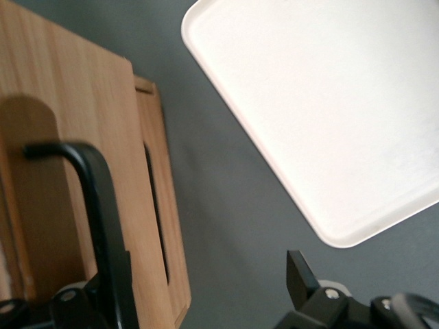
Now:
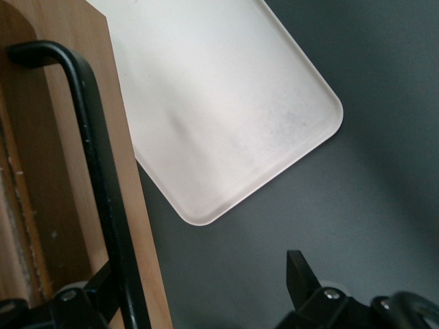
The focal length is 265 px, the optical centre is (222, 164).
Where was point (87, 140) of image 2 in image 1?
moved
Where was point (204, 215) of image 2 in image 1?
[346, 237]
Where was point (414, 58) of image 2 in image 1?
out of view
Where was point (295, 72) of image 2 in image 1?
out of view
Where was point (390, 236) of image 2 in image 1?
out of view
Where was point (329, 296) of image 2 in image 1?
on the gripper
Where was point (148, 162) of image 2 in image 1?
[286, 176]
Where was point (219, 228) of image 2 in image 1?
[360, 251]
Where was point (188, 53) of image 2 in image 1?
[346, 57]
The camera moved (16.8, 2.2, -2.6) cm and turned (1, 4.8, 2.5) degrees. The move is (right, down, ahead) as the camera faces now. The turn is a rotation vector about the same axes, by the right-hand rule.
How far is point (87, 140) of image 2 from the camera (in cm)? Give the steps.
Match in image 1: it moved, so can't triangulate
Estimated depth ≈ 11.2 cm
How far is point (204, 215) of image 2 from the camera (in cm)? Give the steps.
Match in image 1: (346, 237)
Lens distortion: small
Corrected for the turn = (346, 237) rotated by (-1, -4.8, -2.5) degrees = (323, 234)
Disparity in x = 323 - 204 = 119 px
Pixels from centre = 323 - 222 = 101 px
Depth = (focal length × move right - pixels from centre × move ahead) / disparity = (265 × 16.8 - 101 × (-2.6)) / 119 = (4452 - (-262.6)) / 119 = 4714.6 / 119 = 39.6 cm
